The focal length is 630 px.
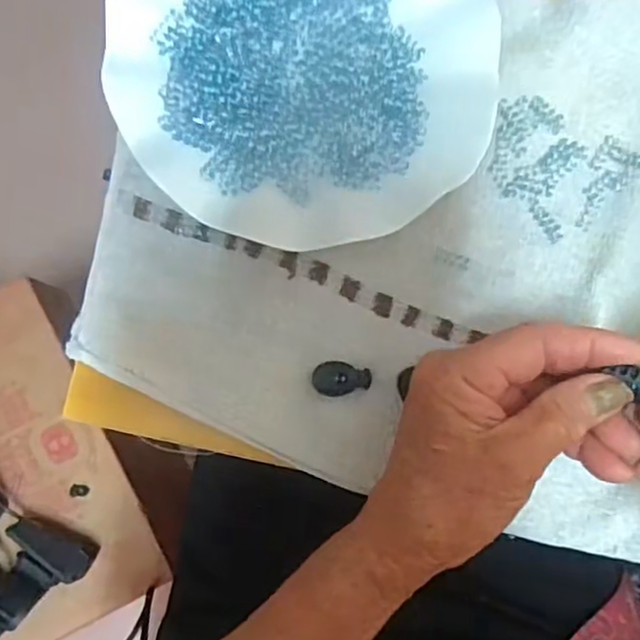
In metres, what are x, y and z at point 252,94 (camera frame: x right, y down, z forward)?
(-0.032, -0.107, 0.317)

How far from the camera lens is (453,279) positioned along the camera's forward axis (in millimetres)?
323

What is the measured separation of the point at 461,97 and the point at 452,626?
0.325 meters

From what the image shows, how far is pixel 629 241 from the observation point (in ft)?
1.059

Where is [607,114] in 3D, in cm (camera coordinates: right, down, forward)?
(14.8, -10.5, 32.8)

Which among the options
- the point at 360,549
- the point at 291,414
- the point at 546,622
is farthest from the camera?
the point at 546,622

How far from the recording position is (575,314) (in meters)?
0.315

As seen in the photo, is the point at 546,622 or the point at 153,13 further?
the point at 546,622

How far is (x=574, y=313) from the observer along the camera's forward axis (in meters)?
0.316

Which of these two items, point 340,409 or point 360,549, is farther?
point 340,409

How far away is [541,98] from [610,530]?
8.78 inches

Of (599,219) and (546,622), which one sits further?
(546,622)

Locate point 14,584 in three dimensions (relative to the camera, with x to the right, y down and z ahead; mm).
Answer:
(-247, 216, 509)

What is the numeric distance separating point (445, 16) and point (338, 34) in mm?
54

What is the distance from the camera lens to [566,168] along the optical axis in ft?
1.075

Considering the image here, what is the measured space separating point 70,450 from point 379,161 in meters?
0.418

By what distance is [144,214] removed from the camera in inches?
12.79

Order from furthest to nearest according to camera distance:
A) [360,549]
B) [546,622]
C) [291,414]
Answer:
[546,622]
[291,414]
[360,549]

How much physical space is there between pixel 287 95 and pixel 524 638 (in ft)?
1.163

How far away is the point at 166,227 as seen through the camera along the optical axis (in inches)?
12.79

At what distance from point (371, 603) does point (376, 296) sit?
0.482ft

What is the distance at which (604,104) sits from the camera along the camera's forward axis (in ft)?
1.078

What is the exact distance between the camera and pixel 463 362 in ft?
0.810
